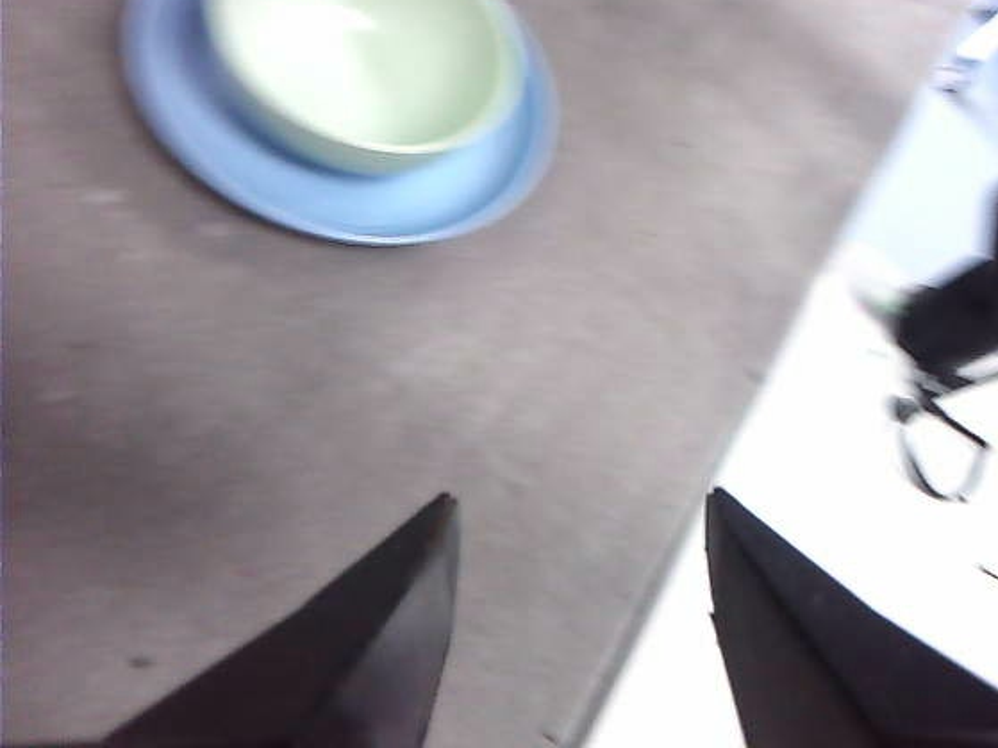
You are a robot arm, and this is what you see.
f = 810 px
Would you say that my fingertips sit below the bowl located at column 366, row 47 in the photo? Yes.
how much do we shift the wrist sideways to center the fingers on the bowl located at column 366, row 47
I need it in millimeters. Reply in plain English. Laterally, the bowl located at column 366, row 47 lies away from the gripper tips by 118 millimeters to the left.
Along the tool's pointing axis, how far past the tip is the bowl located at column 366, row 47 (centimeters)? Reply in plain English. The approach depth from the fingertips to the bowl located at column 366, row 47 is about 35.7 centimeters.
